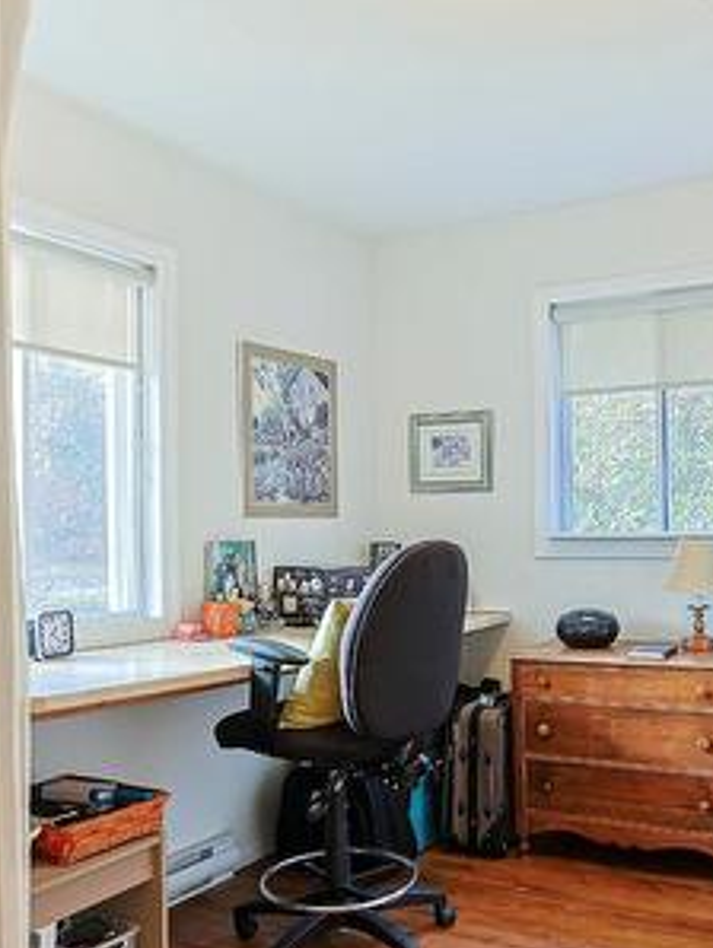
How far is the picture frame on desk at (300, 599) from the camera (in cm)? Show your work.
Opposite edges: (300, 565), (300, 627)
True span ≈ 21.8 cm
Span in the image = 627 - 565 = 62 px
Focal length ≈ 980 px
Depth = focal length * true span / span in the image = 980 * 21.8 / 62 = 344.6 cm
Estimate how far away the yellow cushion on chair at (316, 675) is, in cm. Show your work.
Opposite edges: (330, 601), (317, 728)
True span ≈ 31.9 cm
Span in the image = sqrt((330 - 317)^2 + (728 - 601)^2) = 128 px
Depth = focal length * true span / span in the image = 980 * 31.9 / 128 = 244.2 cm
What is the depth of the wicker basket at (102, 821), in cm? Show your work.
Opposite edges: (36, 822), (164, 822)
True span ≈ 27.5 cm
Span in the image = 164 - 36 = 128 px
Depth = focal length * true span / span in the image = 980 * 27.5 / 128 = 210.5 cm
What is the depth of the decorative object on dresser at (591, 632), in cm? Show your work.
Opposite edges: (554, 628), (620, 628)
True span ≈ 23.2 cm
Span in the image = 620 - 554 = 66 px
Depth = focal length * true span / span in the image = 980 * 23.2 / 66 = 344.5 cm
